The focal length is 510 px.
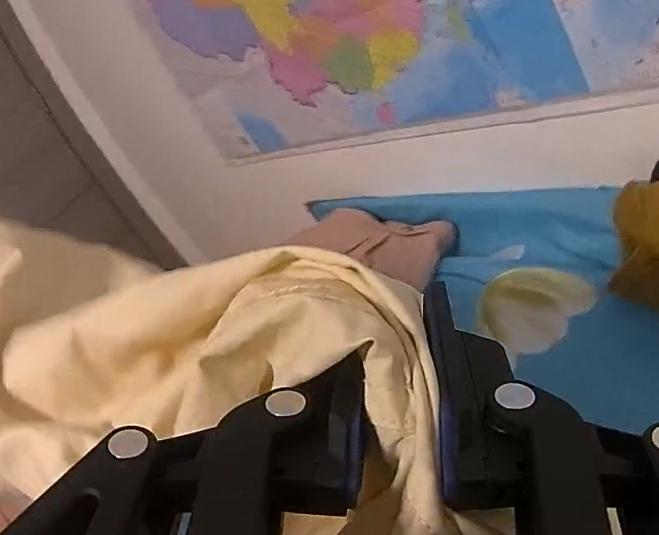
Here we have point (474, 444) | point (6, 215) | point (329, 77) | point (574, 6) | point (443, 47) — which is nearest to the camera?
point (474, 444)

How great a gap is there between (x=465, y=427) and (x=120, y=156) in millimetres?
1573

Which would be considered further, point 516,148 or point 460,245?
point 460,245

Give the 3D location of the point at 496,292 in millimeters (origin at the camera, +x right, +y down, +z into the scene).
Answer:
(184, 32, 553)

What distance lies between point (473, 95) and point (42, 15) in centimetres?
131.3

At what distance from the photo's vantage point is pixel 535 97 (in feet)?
1.41

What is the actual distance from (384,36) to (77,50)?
102.3 cm

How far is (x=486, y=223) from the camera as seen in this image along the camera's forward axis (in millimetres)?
603

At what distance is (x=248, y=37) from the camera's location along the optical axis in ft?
2.17

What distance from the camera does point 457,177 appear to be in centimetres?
59.9

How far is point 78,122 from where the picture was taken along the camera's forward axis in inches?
56.36

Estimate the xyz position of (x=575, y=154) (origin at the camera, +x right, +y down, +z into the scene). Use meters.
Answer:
(0.237, -0.104, 0.449)

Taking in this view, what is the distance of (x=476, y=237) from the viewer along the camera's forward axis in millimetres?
622

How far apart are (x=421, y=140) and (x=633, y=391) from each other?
14.65 inches

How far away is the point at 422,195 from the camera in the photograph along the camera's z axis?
674 mm

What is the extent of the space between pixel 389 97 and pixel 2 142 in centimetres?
131.8

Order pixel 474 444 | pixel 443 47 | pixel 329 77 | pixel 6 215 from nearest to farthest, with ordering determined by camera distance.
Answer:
pixel 474 444
pixel 443 47
pixel 329 77
pixel 6 215

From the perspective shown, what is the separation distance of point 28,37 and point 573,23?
5.060 feet

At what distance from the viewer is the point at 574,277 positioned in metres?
0.49

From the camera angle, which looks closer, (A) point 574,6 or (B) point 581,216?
(A) point 574,6

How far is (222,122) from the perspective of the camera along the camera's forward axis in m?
0.89

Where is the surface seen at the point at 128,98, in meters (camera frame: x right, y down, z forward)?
(-0.492, -0.381, 1.122)

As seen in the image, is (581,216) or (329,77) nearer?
(581,216)
